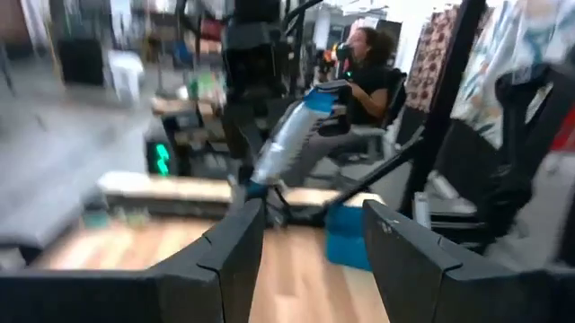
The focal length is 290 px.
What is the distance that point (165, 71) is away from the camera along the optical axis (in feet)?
17.428

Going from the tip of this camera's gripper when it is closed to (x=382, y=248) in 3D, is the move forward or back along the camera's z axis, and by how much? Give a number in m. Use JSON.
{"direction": "back", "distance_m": 0.021}

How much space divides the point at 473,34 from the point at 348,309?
544 mm

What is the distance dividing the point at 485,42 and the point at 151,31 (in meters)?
4.990

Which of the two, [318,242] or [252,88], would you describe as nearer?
[252,88]

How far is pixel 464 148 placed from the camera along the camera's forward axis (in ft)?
8.897

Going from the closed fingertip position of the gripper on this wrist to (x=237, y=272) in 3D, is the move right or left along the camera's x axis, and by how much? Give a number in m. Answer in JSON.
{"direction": "left", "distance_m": 0.022}

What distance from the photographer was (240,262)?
7.0 centimetres

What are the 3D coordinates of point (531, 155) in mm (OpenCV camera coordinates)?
(562, -19, 667)

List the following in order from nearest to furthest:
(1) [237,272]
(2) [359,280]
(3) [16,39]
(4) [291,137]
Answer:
(1) [237,272]
(4) [291,137]
(2) [359,280]
(3) [16,39]

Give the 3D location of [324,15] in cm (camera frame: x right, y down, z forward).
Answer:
(56.8, -238.4, 464.8)

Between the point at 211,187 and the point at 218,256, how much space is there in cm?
74.7

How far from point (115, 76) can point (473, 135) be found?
5151 millimetres

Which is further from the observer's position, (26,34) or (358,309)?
(26,34)

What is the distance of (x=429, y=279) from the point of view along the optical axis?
0.216 ft

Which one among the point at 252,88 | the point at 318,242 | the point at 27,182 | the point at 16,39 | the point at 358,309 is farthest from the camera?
the point at 16,39

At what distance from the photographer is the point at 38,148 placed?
2827 mm

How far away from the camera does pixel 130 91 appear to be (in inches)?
191.56

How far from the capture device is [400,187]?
0.698m

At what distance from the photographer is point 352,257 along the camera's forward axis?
558 millimetres

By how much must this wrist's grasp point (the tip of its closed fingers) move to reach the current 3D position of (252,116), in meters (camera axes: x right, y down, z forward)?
(-0.043, -0.063, 0.156)

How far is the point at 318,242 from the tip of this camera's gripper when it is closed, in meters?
0.548

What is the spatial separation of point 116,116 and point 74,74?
1.449 metres

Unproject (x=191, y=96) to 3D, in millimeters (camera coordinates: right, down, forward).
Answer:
(-605, -419, 1798)

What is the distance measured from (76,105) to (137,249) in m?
4.706

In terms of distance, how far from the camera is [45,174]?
7.943ft

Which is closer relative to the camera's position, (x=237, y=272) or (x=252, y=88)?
(x=237, y=272)
